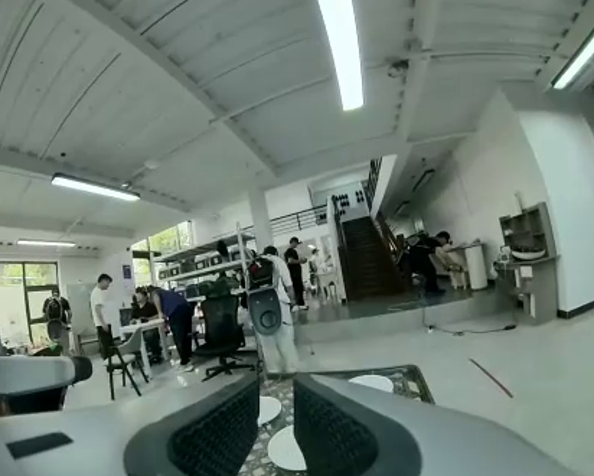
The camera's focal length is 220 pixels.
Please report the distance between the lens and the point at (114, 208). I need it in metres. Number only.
3.17

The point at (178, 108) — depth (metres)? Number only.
1.85

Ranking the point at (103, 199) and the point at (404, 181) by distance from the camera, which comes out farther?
point at (404, 181)

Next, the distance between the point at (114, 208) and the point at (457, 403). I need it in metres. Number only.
5.18

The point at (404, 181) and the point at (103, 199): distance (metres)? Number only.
6.24

